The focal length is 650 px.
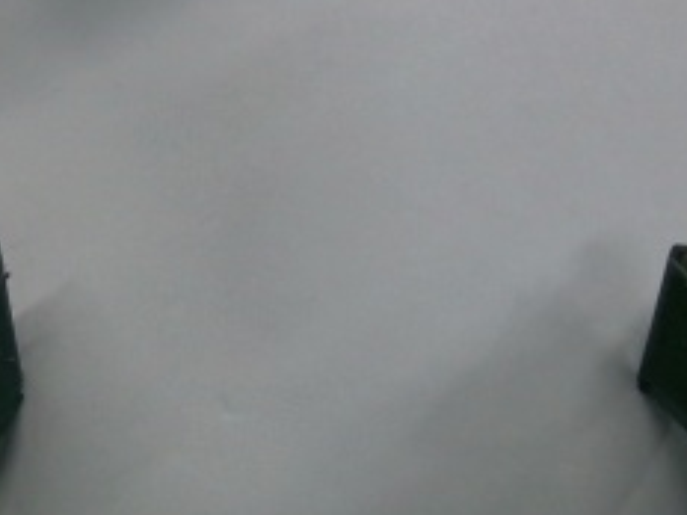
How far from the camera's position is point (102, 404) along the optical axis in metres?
0.092

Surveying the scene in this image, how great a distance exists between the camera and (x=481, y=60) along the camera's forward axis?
127 mm

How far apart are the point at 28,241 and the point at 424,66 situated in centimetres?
7.8

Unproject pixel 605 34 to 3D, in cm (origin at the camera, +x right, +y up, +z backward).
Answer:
(5.1, 4.4, -13.2)

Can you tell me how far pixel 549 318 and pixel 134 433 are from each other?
0.067 meters

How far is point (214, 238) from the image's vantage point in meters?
0.105

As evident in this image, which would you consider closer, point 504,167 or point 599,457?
point 599,457

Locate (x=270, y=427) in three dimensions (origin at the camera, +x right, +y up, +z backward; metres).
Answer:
(-0.011, -0.025, -0.093)

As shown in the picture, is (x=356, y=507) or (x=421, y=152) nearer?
(x=356, y=507)

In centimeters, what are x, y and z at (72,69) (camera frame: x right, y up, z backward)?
(-5.1, 3.5, -11.7)

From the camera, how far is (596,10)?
0.443 feet

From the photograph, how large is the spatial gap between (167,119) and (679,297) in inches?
3.33

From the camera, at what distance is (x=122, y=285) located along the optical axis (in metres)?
0.100

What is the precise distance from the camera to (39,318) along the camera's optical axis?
0.097 meters

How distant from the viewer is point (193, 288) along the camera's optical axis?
0.101 meters

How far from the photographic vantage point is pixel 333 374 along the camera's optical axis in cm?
9.8

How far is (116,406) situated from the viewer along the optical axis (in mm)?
92

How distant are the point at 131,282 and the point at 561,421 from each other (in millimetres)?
69

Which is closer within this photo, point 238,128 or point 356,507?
point 356,507

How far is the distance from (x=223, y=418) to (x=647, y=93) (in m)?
0.098
